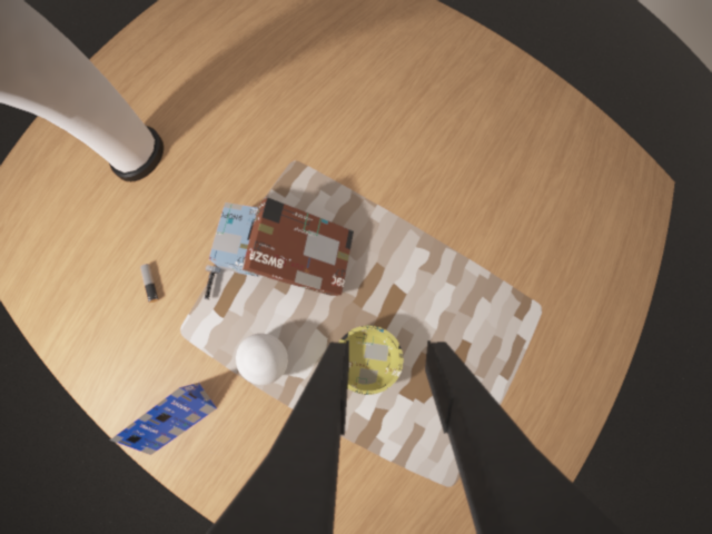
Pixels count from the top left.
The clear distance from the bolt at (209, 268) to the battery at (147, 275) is 7 cm.
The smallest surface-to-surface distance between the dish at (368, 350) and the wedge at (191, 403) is 16 cm.
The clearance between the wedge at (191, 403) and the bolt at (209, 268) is 10 cm.
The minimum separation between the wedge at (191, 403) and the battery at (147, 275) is 12 cm.
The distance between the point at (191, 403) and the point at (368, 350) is 22 cm.
